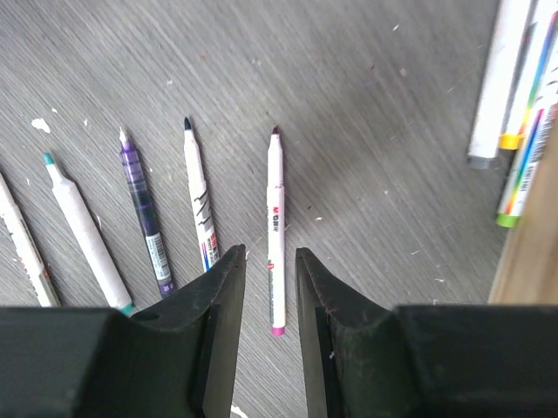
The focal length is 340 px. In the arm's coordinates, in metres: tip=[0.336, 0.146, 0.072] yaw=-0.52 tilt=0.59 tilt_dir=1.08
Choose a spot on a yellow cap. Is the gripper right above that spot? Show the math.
Yellow cap: at (510, 141)
Spot straight below the gripper: (272, 218)
Error right in the picture ~ 0.122 m
Error up in the picture ~ 0.046 m
Picture right, in the arm's axes = (cos(yaw), sin(yaw)) = (cos(-0.52), sin(-0.52)) = (0.868, -0.497)
Picture up, in the arm's axes = (-sin(yaw), cos(yaw)) = (0.497, 0.868)
Move = error right * picture right + error up * picture up = 0.122 * (0.868, -0.497) + 0.046 * (0.497, 0.868) = (0.129, -0.021) m
Goal = tip + move = (0.336, 0.146) + (0.129, -0.021) = (0.465, 0.125) m
Length of the move = sqrt(0.129**2 + (-0.021)**2) = 0.131 m
Lined up (within 0.02 m)? 0.131 >= 0.02, so no
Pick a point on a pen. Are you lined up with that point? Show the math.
Pen: at (128, 154)
Spot straight below the gripper: (272, 218)
Error right in the picture ~ -0.081 m
Error up in the picture ~ 0.038 m
Picture right, in the arm's axes = (cos(yaw), sin(yaw)) = (cos(-0.52), sin(-0.52)) = (0.868, -0.497)
Picture up, in the arm's axes = (-sin(yaw), cos(yaw)) = (0.497, 0.868)
Move = error right * picture right + error up * picture up = -0.081 * (0.868, -0.497) + 0.038 * (0.497, 0.868) = (-0.051, 0.073) m
Goal = tip + move = (0.336, 0.146) + (-0.051, 0.073) = (0.285, 0.219) m
Length of the move = sqrt((-0.051)**2 + 0.073**2) = 0.089 m
Lined up (within 0.02 m)? 0.089 >= 0.02, so no
